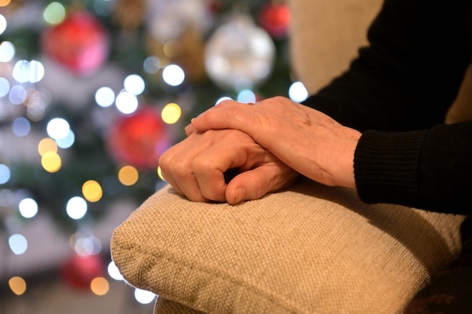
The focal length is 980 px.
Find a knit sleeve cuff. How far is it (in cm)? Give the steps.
Location: (388, 167)
Opposite edges: (379, 202), (396, 133)
Size in the image = sqrt((396 - 379)^2 + (202 - 133)^2) = 71 px
Actual size: about 7.5 cm
Depth = focal length * actual size / size in the image = 980 * 7.5 / 71 = 103.5 cm
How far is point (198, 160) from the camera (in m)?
1.045
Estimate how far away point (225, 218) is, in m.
1.005
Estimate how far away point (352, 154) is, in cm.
106.2
